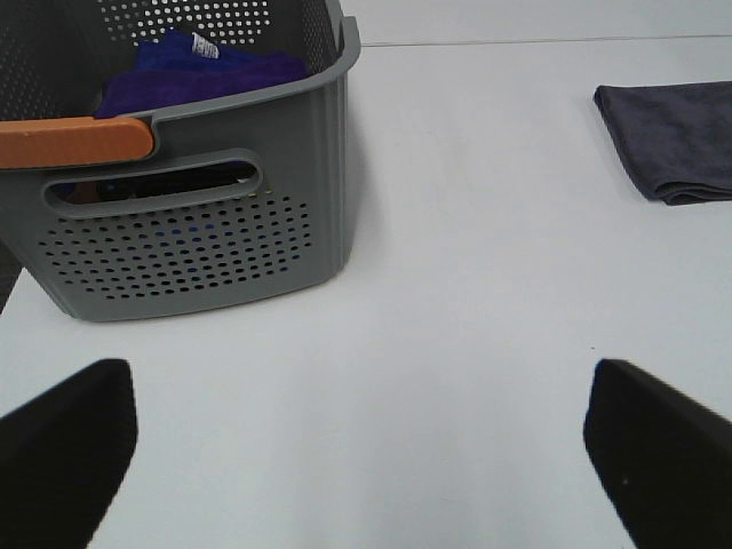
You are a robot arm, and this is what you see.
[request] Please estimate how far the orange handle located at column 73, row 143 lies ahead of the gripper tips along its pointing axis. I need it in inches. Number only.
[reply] 7
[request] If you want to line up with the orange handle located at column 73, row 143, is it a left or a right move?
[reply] left
